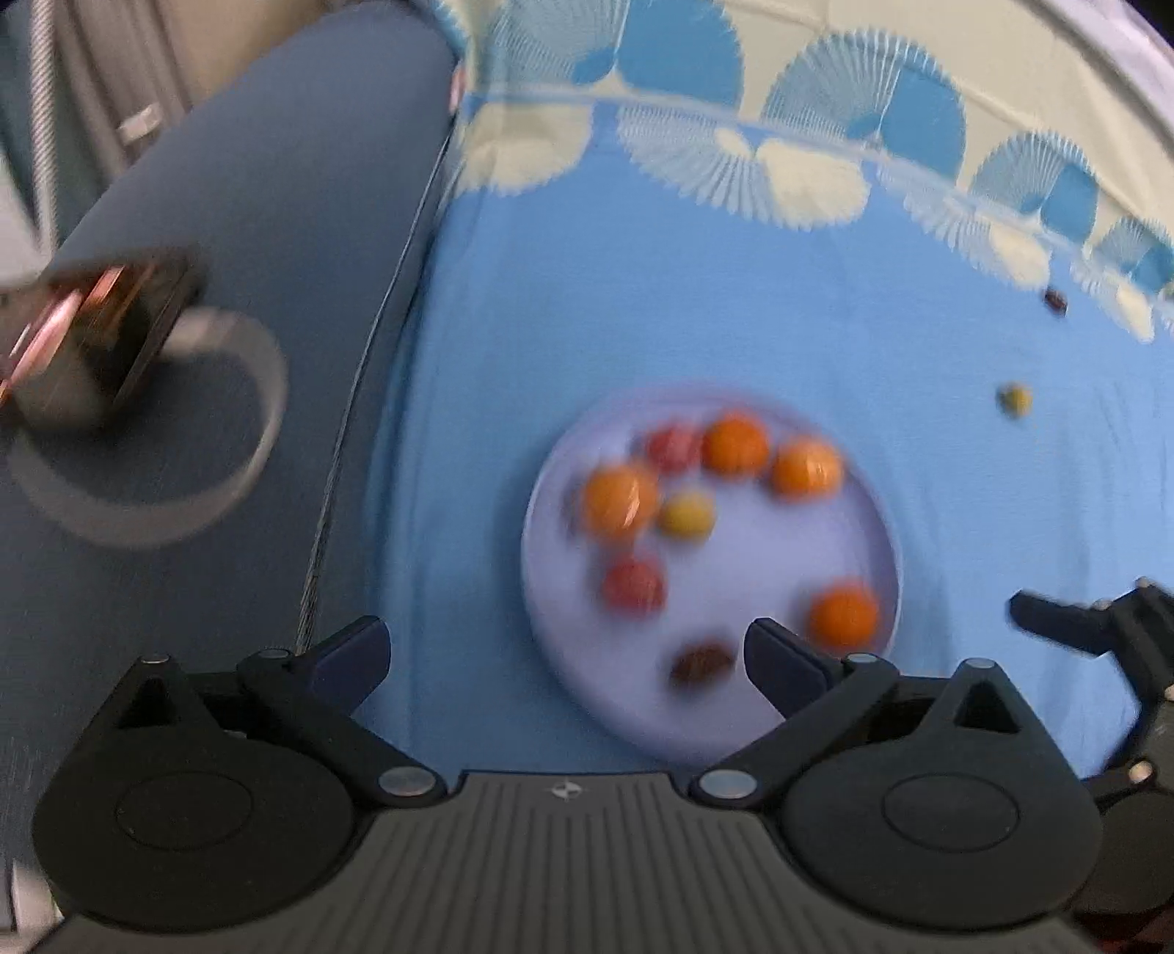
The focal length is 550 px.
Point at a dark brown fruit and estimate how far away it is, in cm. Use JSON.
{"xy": [703, 664], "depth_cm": 23.4}
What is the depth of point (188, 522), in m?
0.144
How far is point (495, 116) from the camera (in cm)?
44.2
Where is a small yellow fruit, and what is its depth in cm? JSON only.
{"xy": [687, 514], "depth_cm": 26.8}
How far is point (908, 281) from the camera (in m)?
0.400
